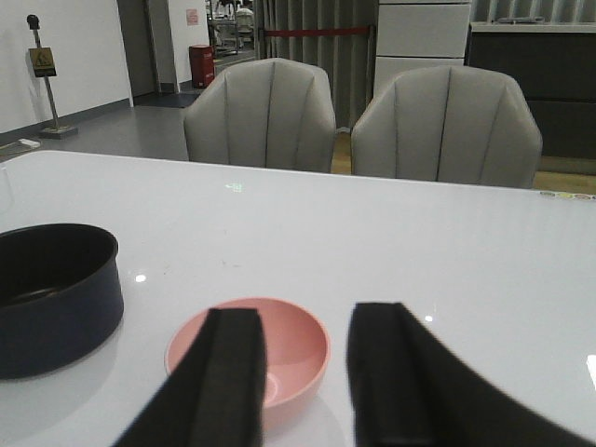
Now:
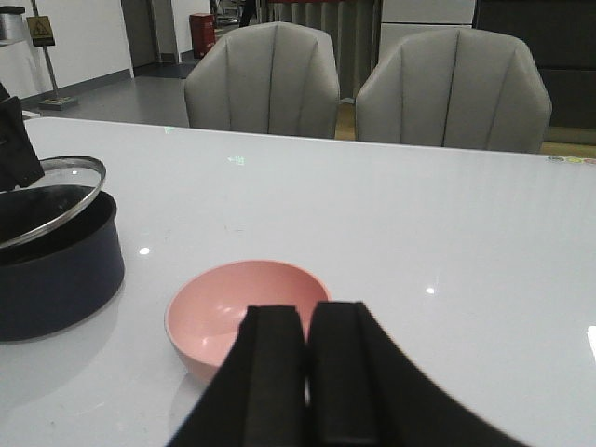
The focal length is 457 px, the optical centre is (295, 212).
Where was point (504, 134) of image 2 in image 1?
[496, 168]
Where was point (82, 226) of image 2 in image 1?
[83, 264]
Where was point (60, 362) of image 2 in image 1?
[58, 402]
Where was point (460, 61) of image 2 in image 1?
[452, 98]
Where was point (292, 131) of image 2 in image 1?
[290, 163]
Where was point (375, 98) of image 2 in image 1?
[371, 132]
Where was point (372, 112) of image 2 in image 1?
[367, 145]
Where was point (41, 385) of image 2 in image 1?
[40, 425]
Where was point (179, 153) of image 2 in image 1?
[178, 186]
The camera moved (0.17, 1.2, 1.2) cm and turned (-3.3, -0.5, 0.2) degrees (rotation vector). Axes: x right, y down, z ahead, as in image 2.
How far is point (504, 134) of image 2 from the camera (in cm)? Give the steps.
Match in image 1: (496, 168)
Lens distortion: small
Corrected for the turn = (496, 168) rotated by (3.3, 0.5, -0.2) degrees = (502, 140)
Disparity in y = 140 - 134 = 6 px, too small to triangulate
Estimated depth ≈ 113.2 cm
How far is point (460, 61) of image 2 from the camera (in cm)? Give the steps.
Match in image 1: (452, 98)
Lens distortion: small
Corrected for the turn = (452, 98) rotated by (3.3, 0.5, -0.2) degrees = (459, 69)
Disparity in y = 69 - 61 = 8 px, too small to triangulate
Estimated depth ≈ 118.7 cm
